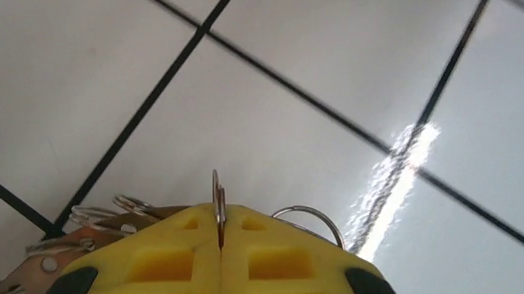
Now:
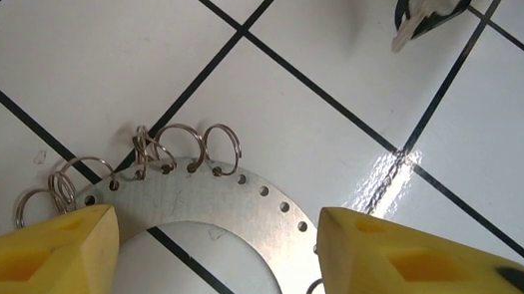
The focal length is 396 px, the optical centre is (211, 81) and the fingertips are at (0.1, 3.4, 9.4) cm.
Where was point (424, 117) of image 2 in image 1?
[427, 109]
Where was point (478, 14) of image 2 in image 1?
out of view
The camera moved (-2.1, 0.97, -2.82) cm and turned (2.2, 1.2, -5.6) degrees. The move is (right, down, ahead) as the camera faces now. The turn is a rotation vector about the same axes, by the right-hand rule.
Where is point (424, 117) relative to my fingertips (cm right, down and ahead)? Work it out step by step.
Match in image 1: (427, 109)
Lens distortion: small
Without the rotation = (427, 109) rotated by (-2.2, -1.2, 5.6) degrees = (413, 144)
Disparity in y = 144 − 117 = 27 px
Pixels from centre = 144 − 81 = 63 px
Depth = (focal length × move down − pixels from centre × move ahead) / disparity = (396 × 0.97 − 63 × (-2.82)) / 27 = (384.12 − (-177.66)) / 27 = 561.78 / 27 = 20.8 cm
Right of the camera = (x − centre x) × depth / focal length = (424 − 211) × 20.8 / 396 = 11.2 cm
Down from the camera = (y − centre y) × depth / focal length = (117 − 81) × 20.8 / 396 = 1.9 cm
Offset = (right, down, depth) − fingertips = (11.2, 1.9, 20.8) − (0.1, 3.4, 9.4) = (11.1, -1.5, 11.4) cm
Between the fingers? no
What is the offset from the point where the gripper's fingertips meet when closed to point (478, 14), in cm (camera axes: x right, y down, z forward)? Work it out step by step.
Match in image 1: out of view, so can't triangulate
Depth ≈ 22.2 cm
Right of the camera ≈ 15.2 cm
Down from the camera ≈ -3.8 cm
Offset = (right, down, depth) − fingertips = (15.2, -3.8, 22.2) − (0.1, 3.4, 9.4) = (15.1, -7.2, 12.8) cm
Between the fingers? no
